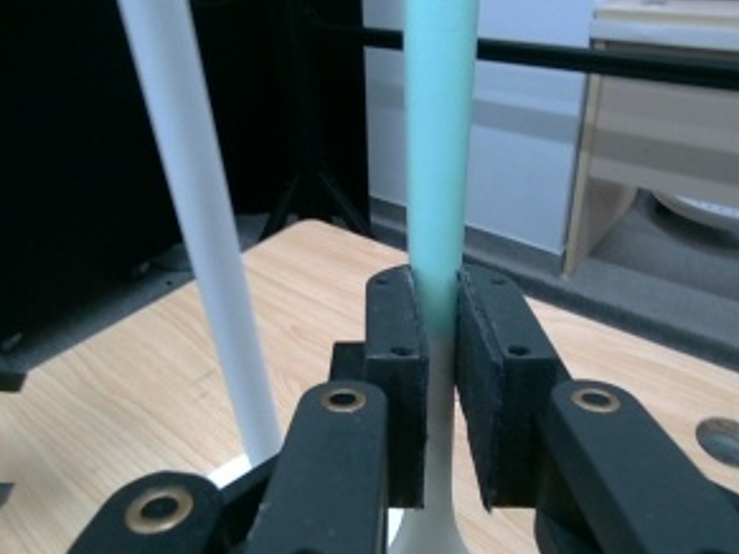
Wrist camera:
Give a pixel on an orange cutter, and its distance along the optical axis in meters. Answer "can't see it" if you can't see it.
can't see it
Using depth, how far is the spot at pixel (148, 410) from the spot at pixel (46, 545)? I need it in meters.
roughly 0.13 m
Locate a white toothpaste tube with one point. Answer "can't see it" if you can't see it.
can't see it
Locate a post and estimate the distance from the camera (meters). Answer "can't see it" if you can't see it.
(196, 214), 0.19 m
